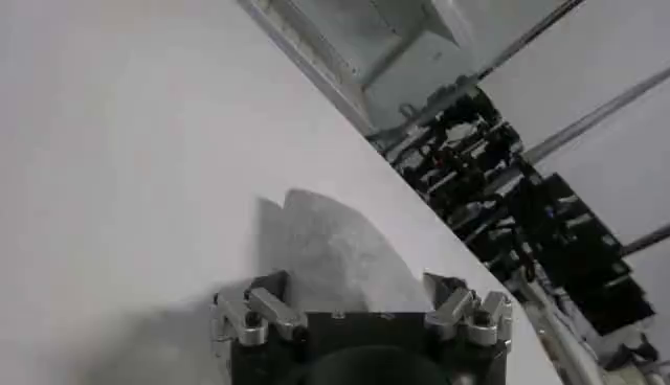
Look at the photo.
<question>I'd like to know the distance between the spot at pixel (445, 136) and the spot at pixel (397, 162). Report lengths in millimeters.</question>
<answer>approx 188 mm</answer>
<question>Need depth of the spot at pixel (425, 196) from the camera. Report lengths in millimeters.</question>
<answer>Roughly 1401 mm from the viewpoint.</answer>
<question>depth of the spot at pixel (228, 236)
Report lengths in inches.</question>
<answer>Looks like 8.7 in.</answer>
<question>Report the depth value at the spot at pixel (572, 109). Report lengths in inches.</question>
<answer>The depth is 70.6 in.</answer>
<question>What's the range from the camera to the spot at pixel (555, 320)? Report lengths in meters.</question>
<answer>1.427 m.</answer>
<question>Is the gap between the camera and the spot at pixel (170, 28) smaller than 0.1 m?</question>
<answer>no</answer>
